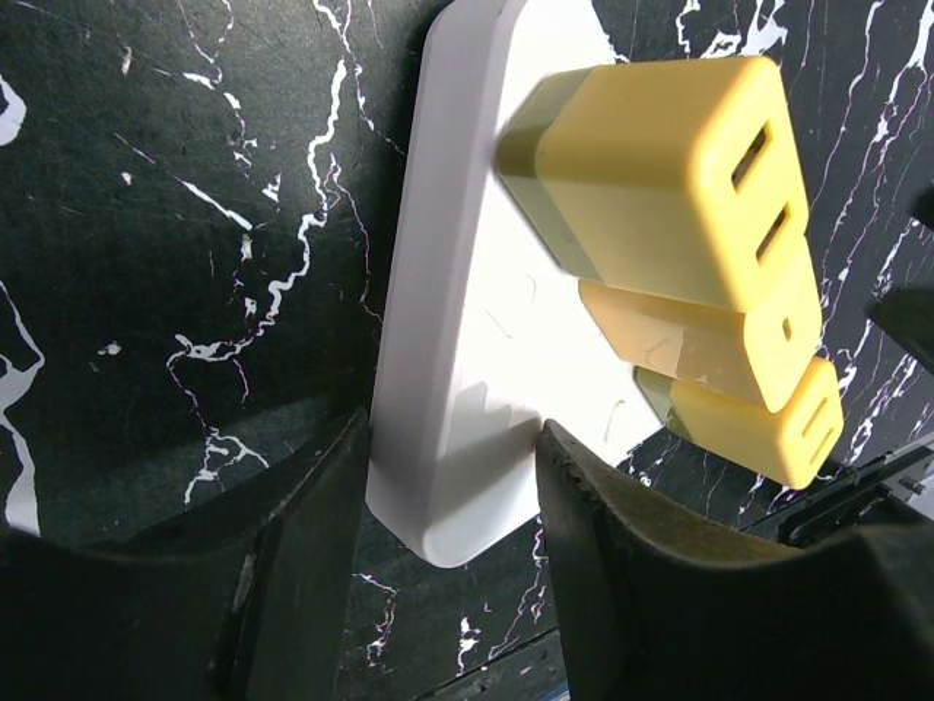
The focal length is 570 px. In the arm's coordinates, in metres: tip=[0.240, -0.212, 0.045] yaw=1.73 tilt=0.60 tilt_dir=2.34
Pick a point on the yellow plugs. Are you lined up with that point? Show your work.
Yellow plugs: at (657, 161)
Where the gripper would land if it went straight down: (449, 427)
Error right in the picture ≈ 0.014 m
Error up in the picture ≈ 0.074 m
Picture right, in the arm's axes = (cos(yaw), sin(yaw)) = (cos(1.73), sin(1.73)) = (-0.159, 0.987)
Picture up, in the arm's axes = (-sin(yaw), cos(yaw)) = (-0.987, -0.159)
Move = error right × picture right + error up × picture up = 0.014 × (-0.159, 0.987) + 0.074 × (-0.987, -0.159) = (-0.075, 0.002) m
New position = tip + move = (0.240, -0.212) + (-0.075, 0.002) = (0.165, -0.210) m
Distance to move = √((-0.075)² + 0.002²) = 0.075 m
Lined up (within 0.02 m)? 0.075 ≥ 0.02, so no
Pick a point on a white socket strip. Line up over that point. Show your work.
White socket strip: at (467, 365)
Where the gripper would land if it went straight down: (449, 427)
Error right in the picture ≈ -0.002 m
Error up in the picture ≈ 0.027 m
Picture right, in the arm's axes = (cos(yaw), sin(yaw)) = (cos(1.73), sin(1.73)) = (-0.159, 0.987)
Picture up, in the arm's axes = (-sin(yaw), cos(yaw)) = (-0.987, -0.159)
Move = error right × picture right + error up × picture up = -0.002 × (-0.159, 0.987) + 0.027 × (-0.987, -0.159) = (-0.026, -0.006) m
New position = tip + move = (0.240, -0.212) + (-0.026, -0.006) = (0.214, -0.218) m
Distance to move = √((-0.026)² + (-0.006)²) = 0.027 m
Already lined up (within 0.02 m)? 0.027 ≥ 0.02, so no
